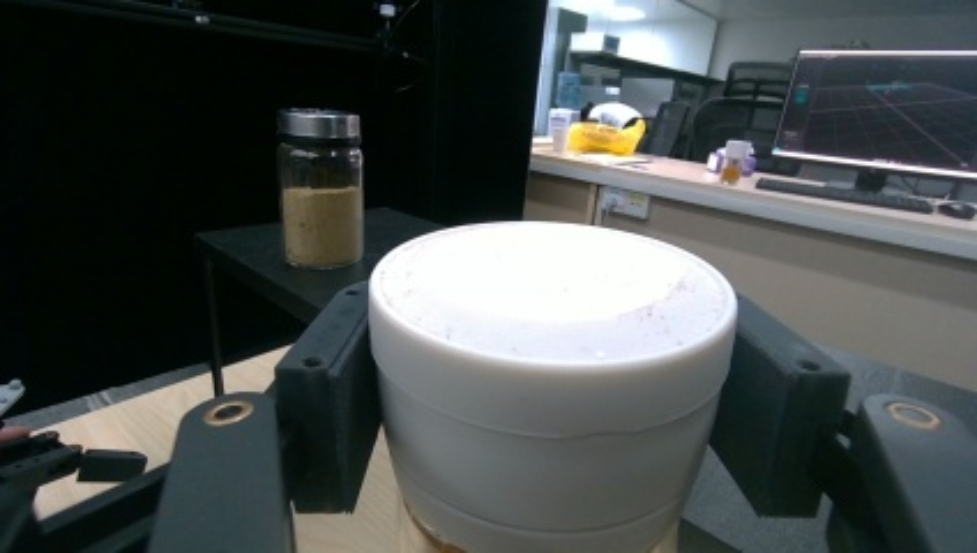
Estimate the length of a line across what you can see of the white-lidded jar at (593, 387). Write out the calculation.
Physical size: about 4.8 cm
Opposite edges: (381, 387), (720, 387)
Apparent size = 720 - 381 = 339 px
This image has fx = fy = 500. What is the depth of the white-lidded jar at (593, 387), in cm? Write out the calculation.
Depth = focal length * physical size / apparent size = 500 * 4.8 / 339 = 7.1 cm
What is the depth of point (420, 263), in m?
0.084
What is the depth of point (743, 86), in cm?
218.7
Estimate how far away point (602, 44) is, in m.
4.683
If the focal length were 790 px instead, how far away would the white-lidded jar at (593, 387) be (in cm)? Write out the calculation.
Depth = focal length * physical size / apparent size = 790 * 4.8 / 339 = 11.2 cm
